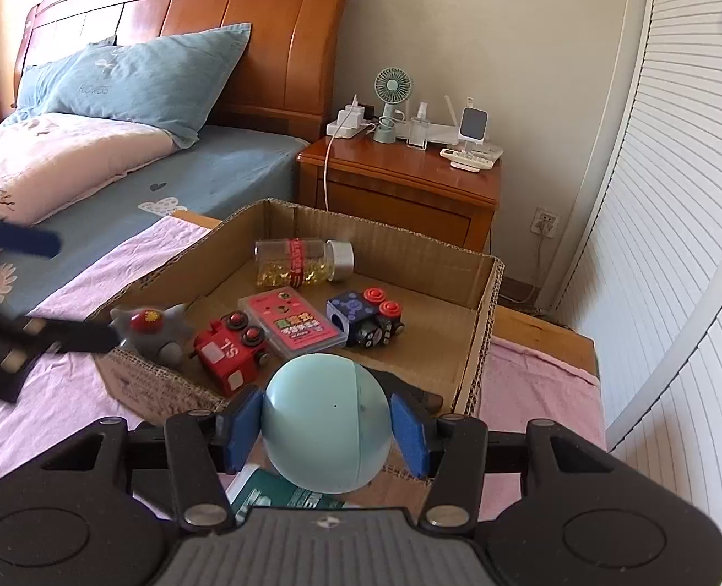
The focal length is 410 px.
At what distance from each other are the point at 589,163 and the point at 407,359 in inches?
42.86

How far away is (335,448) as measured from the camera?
0.12 metres

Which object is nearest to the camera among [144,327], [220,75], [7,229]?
[7,229]

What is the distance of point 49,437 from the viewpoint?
23.7 centimetres

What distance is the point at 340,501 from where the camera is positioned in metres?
0.21

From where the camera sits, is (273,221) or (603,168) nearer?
(273,221)

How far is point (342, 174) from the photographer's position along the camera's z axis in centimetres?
93.6

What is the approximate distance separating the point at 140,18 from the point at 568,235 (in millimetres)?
1670

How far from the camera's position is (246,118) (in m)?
1.12

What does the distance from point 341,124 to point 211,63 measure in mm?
409

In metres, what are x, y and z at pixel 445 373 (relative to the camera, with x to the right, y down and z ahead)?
(0.070, 0.066, 0.330)

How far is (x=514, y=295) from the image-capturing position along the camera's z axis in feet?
4.64

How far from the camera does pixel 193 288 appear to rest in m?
0.35

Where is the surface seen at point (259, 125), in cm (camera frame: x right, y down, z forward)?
(-29.3, -49.8, 112.1)

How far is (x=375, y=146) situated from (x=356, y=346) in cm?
81.9

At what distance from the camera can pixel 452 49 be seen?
1.03 m

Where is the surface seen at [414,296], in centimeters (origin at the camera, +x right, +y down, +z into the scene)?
(5.4, 0.3, 41.5)

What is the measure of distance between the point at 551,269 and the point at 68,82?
5.696ft

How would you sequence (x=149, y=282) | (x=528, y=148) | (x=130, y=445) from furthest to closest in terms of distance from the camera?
(x=528, y=148) → (x=149, y=282) → (x=130, y=445)

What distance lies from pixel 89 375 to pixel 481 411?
1.100 feet

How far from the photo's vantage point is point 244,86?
1.08 metres

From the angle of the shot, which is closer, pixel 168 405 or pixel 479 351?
pixel 168 405

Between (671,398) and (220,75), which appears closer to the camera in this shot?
(671,398)
